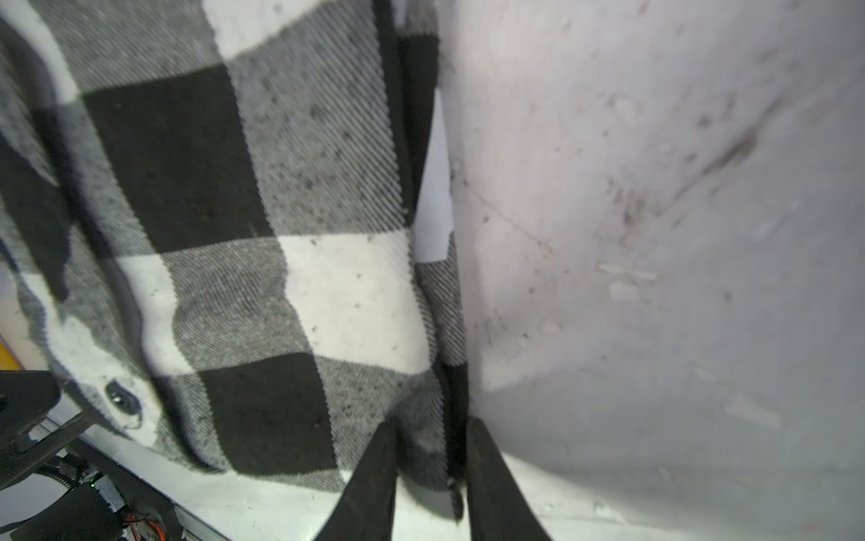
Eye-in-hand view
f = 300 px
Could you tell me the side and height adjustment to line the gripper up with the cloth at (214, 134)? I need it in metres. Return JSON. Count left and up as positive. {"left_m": 0.049, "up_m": 0.081}
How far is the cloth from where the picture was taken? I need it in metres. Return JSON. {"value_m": 0.071}
